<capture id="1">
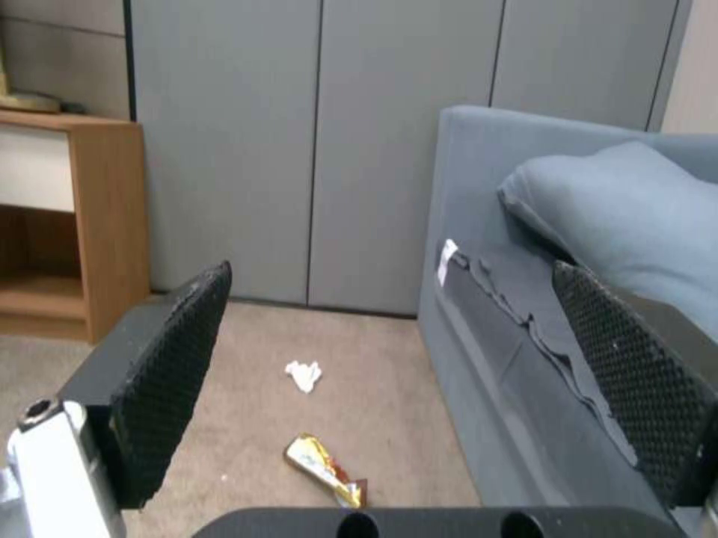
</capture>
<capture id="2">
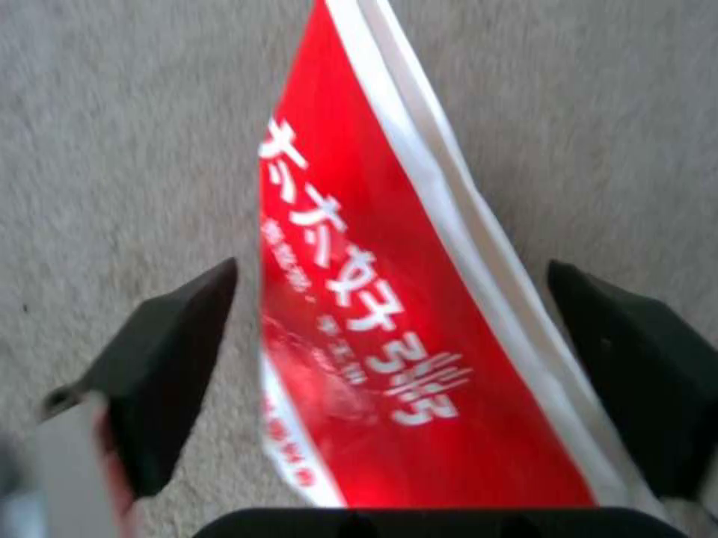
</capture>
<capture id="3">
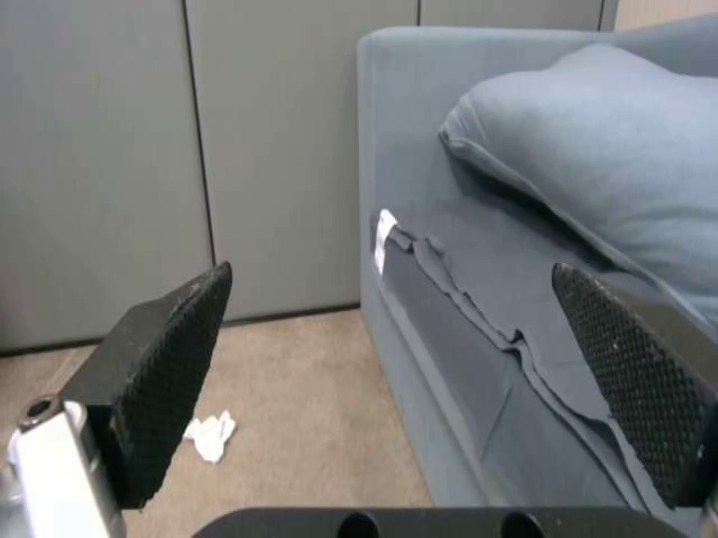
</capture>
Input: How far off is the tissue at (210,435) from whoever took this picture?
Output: 0.72 meters
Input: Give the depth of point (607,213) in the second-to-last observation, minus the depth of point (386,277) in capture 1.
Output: -1.25 meters
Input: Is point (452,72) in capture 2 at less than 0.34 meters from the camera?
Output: yes
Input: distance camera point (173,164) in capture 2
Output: 0.14 meters
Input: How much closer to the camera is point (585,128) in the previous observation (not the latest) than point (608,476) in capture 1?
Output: 0.23 meters
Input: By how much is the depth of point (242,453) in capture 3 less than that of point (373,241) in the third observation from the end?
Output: 0.68 meters
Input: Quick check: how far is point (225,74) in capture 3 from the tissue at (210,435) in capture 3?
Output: 0.65 meters
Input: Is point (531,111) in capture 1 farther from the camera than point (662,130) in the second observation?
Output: yes
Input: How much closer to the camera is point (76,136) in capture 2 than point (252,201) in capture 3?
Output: 0.89 meters
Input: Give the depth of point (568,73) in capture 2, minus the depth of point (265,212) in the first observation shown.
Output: -1.18 meters
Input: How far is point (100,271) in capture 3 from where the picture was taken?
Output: 1.00 meters
